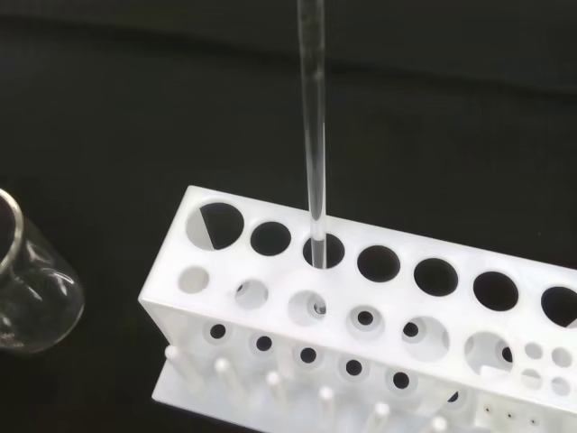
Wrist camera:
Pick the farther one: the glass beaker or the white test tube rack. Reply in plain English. The glass beaker.
